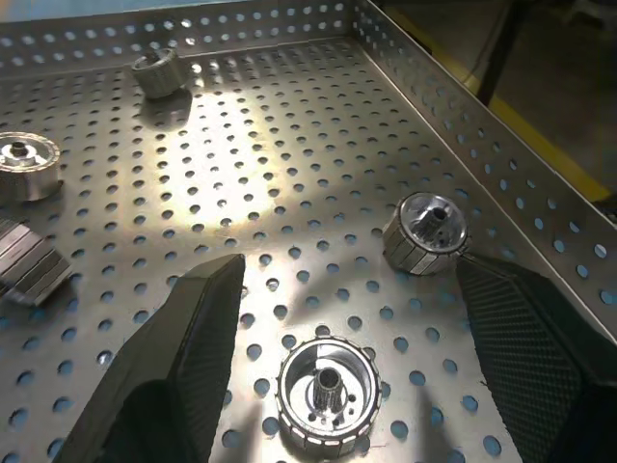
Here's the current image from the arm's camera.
### Determine the physical width of the metal roller seen at 425,235.
~3.6 cm

### In this picture, how far from the camera is the metal roller seen at 425,235?
~17.0 cm

